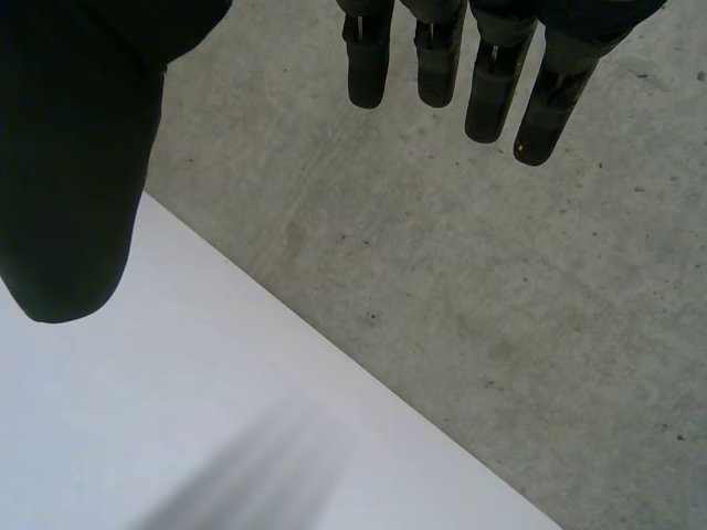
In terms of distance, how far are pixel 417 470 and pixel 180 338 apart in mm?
326

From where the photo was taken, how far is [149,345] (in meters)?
0.441

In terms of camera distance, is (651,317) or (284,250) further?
(284,250)

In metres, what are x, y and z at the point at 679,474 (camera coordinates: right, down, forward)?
(0.449, 0.290, 0.587)

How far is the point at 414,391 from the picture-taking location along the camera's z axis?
68.6cm

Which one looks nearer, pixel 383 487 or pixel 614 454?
pixel 383 487

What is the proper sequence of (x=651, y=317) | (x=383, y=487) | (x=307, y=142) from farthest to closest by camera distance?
1. (x=307, y=142)
2. (x=651, y=317)
3. (x=383, y=487)

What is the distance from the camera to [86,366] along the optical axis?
1.217 ft

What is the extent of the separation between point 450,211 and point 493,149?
0.106 m

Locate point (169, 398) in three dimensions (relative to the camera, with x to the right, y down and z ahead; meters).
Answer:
(-0.165, 0.125, 0.397)

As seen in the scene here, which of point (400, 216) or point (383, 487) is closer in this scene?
point (383, 487)

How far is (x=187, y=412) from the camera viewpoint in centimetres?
39.5

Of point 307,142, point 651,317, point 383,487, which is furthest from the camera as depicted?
point 307,142

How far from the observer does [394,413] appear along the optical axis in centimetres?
63.4

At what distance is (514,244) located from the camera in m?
0.625

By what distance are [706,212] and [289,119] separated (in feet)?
1.973

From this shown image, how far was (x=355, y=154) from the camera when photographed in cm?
68.2

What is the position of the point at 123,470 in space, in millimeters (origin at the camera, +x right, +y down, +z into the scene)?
(-163, 151, 311)

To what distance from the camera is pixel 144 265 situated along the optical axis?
0.568 m

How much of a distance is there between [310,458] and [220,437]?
99mm

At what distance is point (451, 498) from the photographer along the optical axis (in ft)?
1.727

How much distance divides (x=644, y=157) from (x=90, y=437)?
2.252 feet

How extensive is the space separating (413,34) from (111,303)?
0.548m
